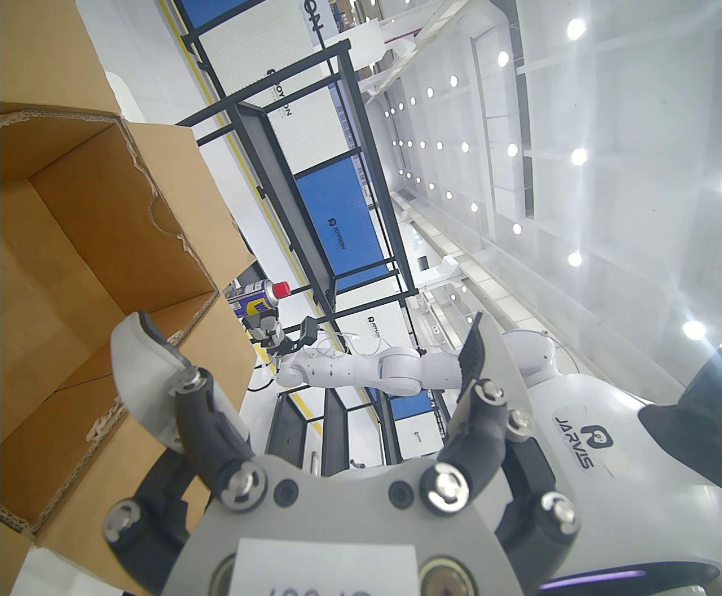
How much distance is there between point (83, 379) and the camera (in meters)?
0.271

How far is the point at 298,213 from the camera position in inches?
44.78

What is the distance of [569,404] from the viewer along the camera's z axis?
372 mm

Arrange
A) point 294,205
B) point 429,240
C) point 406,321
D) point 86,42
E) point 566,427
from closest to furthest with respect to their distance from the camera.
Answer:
point 86,42 → point 566,427 → point 294,205 → point 406,321 → point 429,240

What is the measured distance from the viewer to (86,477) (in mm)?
152

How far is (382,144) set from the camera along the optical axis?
20.936 ft

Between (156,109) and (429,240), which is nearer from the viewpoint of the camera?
(156,109)

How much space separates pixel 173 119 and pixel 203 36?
46.65 inches

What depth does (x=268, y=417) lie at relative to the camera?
1757mm

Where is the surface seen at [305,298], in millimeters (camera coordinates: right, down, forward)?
(-487, -49, 3307)

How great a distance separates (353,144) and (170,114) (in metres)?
1.638

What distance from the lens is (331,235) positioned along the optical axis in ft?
10.238

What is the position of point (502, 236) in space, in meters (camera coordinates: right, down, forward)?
(3.245, -1.361, 5.476)

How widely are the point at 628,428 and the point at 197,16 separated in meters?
3.567

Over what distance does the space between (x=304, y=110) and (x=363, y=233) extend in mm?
1348

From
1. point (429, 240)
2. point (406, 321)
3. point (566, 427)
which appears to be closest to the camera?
point (566, 427)

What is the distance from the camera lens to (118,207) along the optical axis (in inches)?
12.55

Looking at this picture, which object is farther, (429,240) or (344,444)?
(429,240)

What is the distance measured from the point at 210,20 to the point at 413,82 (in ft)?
16.910

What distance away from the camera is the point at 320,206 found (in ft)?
9.700

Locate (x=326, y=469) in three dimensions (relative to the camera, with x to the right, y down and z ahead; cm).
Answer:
(-9.8, 85.5, 136.9)

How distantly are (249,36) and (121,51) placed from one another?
1252 millimetres

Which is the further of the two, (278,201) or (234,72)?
(234,72)
